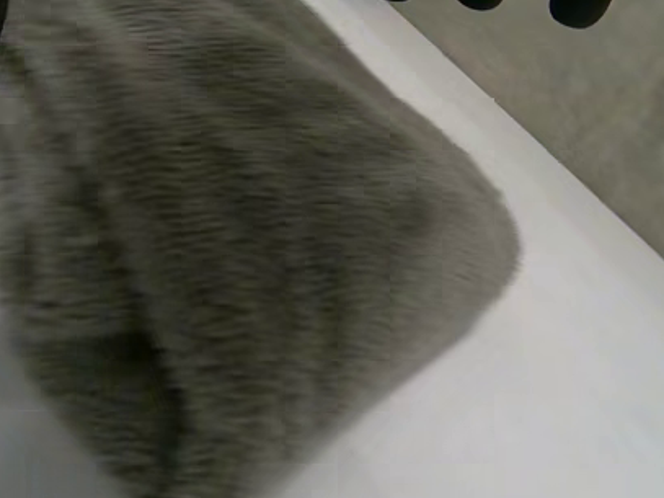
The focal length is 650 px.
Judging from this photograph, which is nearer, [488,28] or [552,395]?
[552,395]

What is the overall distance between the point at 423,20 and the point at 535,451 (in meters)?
0.618

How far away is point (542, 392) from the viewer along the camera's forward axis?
279 millimetres

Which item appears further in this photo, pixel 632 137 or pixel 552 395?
pixel 632 137

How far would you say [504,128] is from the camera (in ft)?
2.113

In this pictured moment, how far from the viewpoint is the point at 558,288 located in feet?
1.259

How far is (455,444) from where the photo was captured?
22.0 centimetres

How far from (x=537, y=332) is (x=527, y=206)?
0.562ft

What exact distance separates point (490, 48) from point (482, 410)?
563 mm

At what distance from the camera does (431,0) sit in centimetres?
75.0

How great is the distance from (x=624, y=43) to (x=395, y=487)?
586 millimetres

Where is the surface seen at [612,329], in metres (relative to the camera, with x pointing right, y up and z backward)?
(0.163, -0.046, -0.389)

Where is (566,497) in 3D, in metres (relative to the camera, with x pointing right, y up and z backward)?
(0.082, -0.087, -0.236)

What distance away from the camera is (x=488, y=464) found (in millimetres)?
222

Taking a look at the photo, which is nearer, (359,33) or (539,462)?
(539,462)

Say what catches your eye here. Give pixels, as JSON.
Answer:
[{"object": "grey towel", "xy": [239, 231]}]

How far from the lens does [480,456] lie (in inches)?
8.75

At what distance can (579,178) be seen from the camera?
26.51 inches
